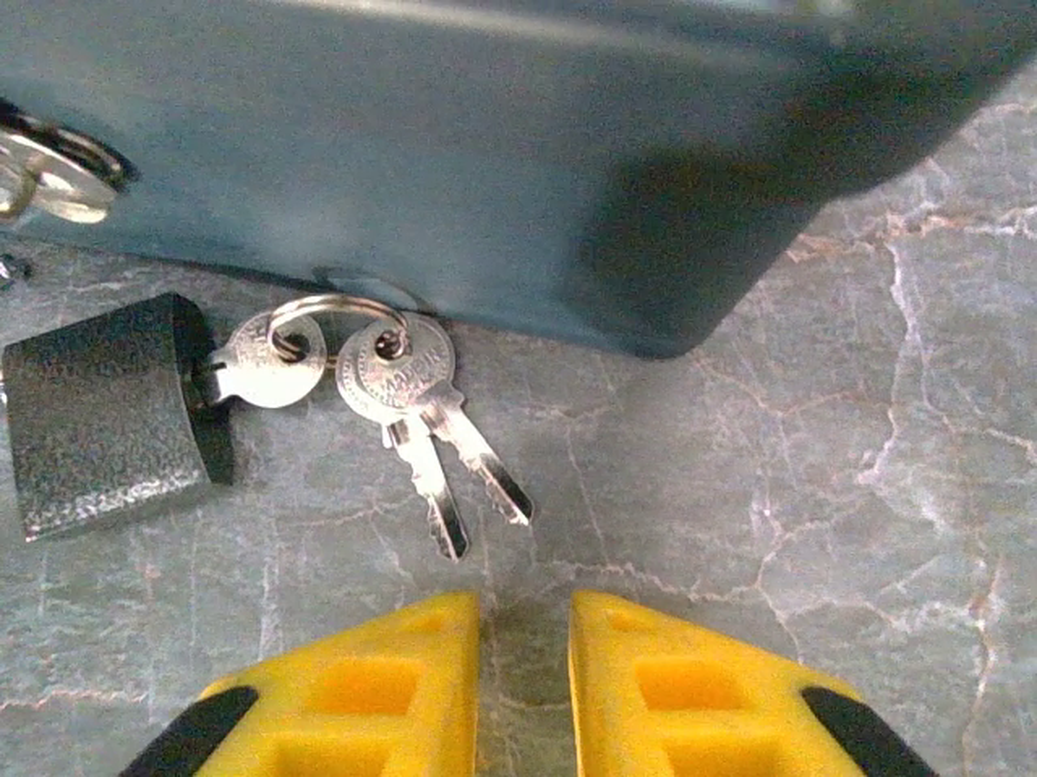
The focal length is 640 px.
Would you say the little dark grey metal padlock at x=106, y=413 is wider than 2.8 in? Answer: No
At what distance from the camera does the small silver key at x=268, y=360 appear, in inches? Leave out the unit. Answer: 3.8
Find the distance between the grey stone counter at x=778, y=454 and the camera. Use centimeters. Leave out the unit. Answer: 9.8
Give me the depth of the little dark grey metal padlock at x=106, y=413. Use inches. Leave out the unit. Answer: 3.7
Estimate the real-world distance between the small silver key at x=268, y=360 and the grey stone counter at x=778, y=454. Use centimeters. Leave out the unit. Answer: 8.0
